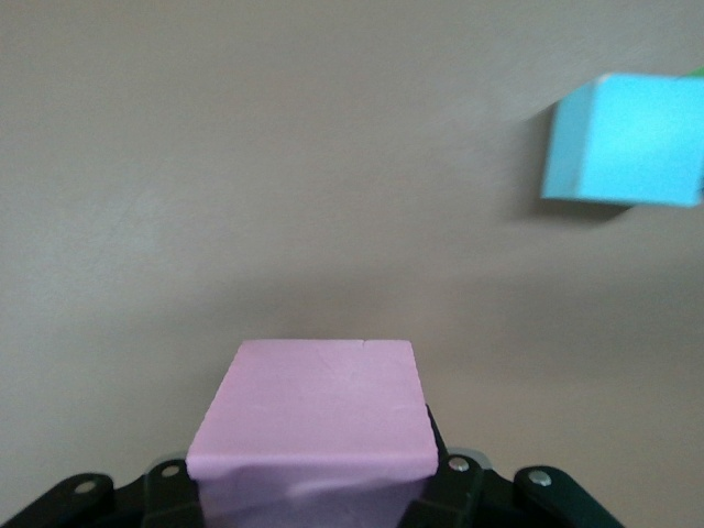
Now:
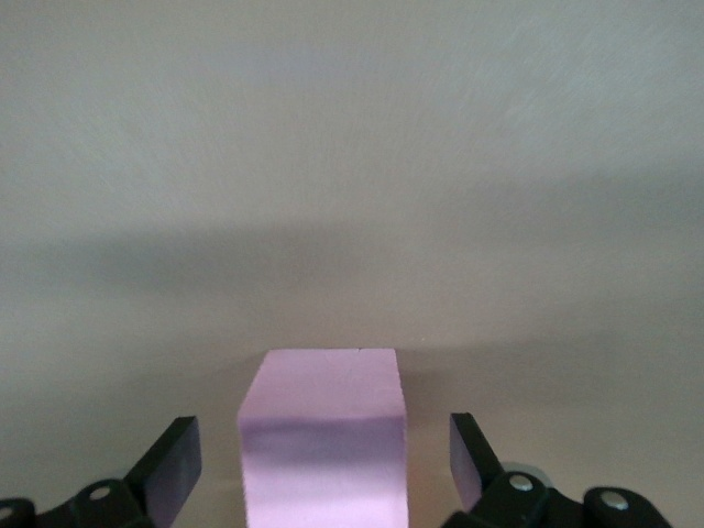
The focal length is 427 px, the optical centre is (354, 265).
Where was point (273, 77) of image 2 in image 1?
[210, 292]
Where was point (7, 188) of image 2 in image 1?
[68, 370]
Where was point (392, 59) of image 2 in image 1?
[276, 275]
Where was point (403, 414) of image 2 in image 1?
moved
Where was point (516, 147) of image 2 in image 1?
[360, 316]
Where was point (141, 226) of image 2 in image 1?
[146, 385]
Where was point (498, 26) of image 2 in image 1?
[334, 249]
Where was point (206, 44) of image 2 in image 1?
[170, 278]
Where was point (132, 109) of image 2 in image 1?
[134, 318]
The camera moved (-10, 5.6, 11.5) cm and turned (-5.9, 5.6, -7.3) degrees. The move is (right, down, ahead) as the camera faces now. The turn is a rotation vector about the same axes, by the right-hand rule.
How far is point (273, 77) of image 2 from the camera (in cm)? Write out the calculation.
Same point in image 1: (210, 292)
Lens distortion: small
Without the rotation = (210, 292) rotated by (5.9, -5.6, 7.3) degrees = (162, 226)
Disparity in y = 226 − 77 = 149 px
Pixels from centre = 226 − 265 = -39 px
Depth = (focal length × move down − pixels from centre × move ahead) ÷ disparity = (427 × 5.6 − (-39) × 11.5) ÷ 149 = (2391.2 − (-448.5)) ÷ 149 = 2839.7 ÷ 149 = 19.1 cm
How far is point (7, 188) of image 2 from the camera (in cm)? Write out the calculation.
Same point in image 1: (68, 370)
Lens distortion: small
Without the rotation = (68, 370) rotated by (5.9, -5.6, 7.3) degrees = (-1, 289)
Disparity in y = 289 − 188 = 101 px
Pixels from centre = 289 − 265 = 24 px
Depth = (focal length × move down − pixels from centre × move ahead) ÷ disparity = (427 × 5.6 − 24 × 11.5) ÷ 101 = (2391.2 − 276) ÷ 101 = 2115.2 ÷ 101 = 20.9 cm
